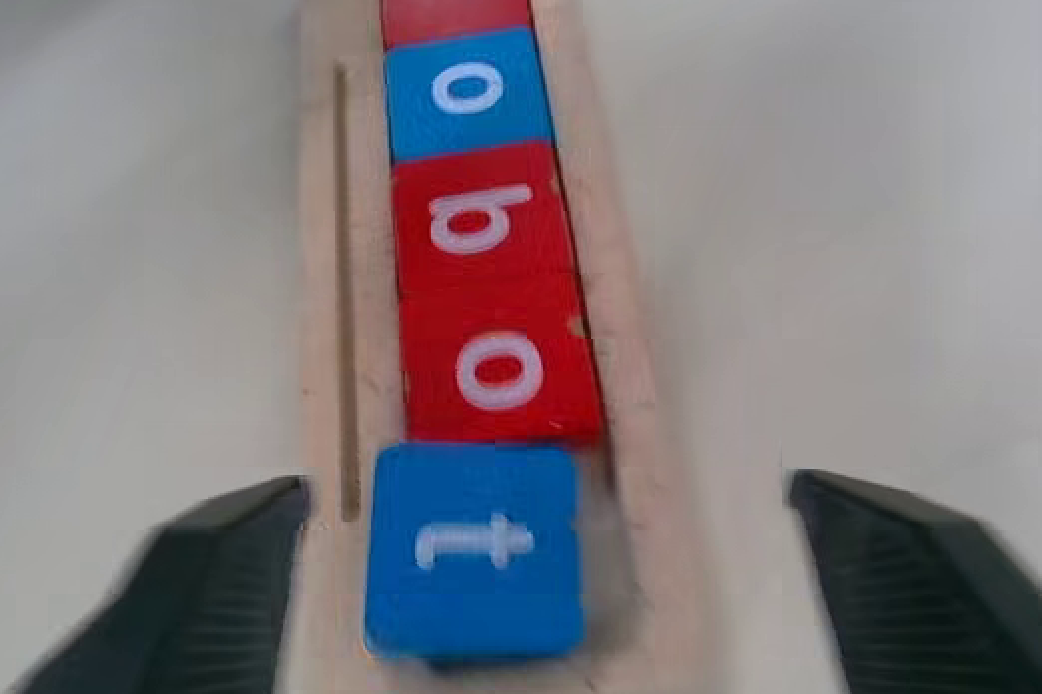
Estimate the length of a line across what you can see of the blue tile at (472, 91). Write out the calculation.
Physical size ~ 3.5 cm
Opposite edges: (387, 105), (541, 81)
Size in pixels = sqrt((541 - 387)**2 + (105 - 81)**2) = 156 px
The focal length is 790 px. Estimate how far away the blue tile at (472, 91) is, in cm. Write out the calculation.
Depth = focal length * physical size / size in pixels = 790 * 3.5 / 156 = 17.7 cm
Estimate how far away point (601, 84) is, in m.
0.181
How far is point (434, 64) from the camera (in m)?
0.179
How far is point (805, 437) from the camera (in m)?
0.142
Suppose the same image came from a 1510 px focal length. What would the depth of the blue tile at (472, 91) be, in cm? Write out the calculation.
Depth = focal length * physical size / size in pixels = 1510 * 3.5 / 156 = 33.9 cm
